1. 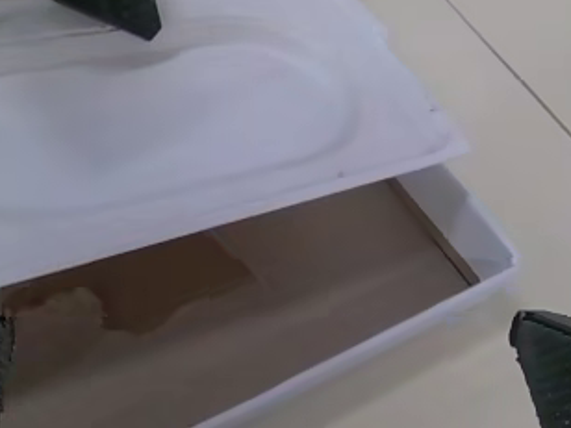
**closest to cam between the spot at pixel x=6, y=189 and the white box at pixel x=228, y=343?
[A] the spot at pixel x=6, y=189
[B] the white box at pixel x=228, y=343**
A

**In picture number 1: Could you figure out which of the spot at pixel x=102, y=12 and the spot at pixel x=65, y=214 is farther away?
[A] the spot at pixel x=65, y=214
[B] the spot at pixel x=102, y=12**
B

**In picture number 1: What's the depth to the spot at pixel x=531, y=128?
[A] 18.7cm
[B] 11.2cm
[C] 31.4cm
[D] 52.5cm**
C

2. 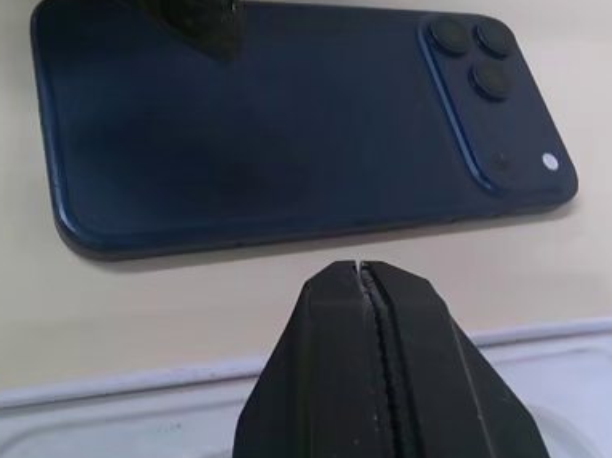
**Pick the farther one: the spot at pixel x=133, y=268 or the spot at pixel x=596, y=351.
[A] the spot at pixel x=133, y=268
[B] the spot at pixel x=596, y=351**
B

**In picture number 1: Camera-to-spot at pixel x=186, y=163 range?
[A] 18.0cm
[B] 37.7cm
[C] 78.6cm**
A

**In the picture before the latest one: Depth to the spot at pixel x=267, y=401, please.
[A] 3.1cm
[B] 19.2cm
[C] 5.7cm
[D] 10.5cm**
B

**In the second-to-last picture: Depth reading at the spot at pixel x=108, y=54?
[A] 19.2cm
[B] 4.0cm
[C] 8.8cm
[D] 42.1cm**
A

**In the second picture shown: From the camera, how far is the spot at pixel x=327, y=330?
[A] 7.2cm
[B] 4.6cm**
A

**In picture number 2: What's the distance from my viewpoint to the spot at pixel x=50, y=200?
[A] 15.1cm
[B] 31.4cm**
A

